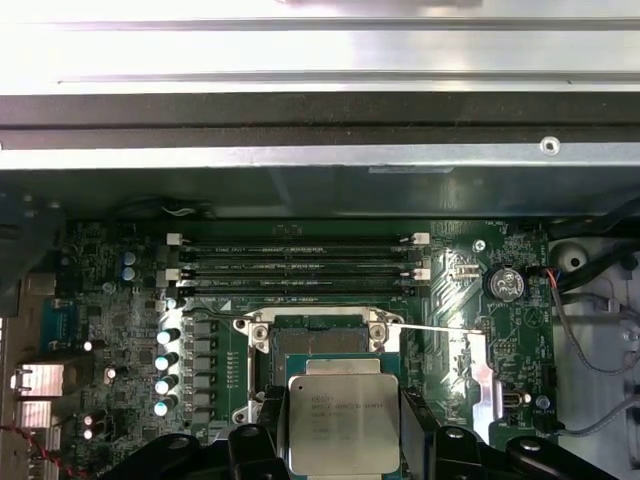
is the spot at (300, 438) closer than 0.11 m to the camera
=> no
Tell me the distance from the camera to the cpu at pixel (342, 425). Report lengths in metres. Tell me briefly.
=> About 0.14 m.
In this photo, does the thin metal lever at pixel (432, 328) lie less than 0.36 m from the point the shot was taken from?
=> yes
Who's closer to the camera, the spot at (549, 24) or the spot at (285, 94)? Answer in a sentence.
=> The spot at (285, 94) sits closer.
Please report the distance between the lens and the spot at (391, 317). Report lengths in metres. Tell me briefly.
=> Depth: 0.24 m.
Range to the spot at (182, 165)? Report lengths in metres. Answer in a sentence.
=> It's 0.10 m away.
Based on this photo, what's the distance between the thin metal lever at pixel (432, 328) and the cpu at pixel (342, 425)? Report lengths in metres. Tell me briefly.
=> Straight line: 0.11 m.
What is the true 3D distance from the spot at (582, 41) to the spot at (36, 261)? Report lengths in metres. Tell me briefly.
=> 0.37 m or so.
